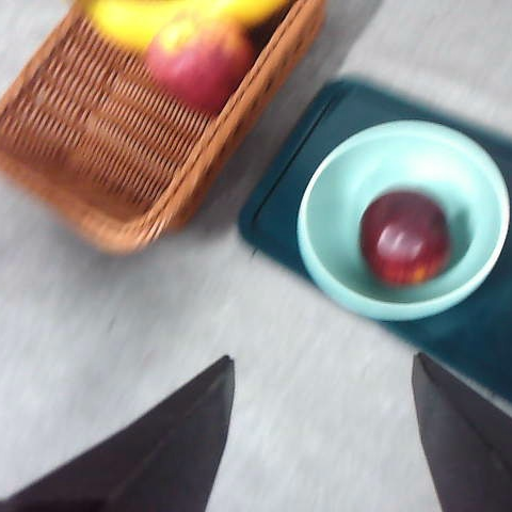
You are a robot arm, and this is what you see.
### quick check: the plum left or right of the tool tip
right

### Range to the plum?
28.1 cm

### If the gripper moves 40 cm in the direction it points, is it still short of the bowl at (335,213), or not? Answer yes or no.
no

### is it lined up with the bowl within 4 cm or not
Answer yes or no.
yes

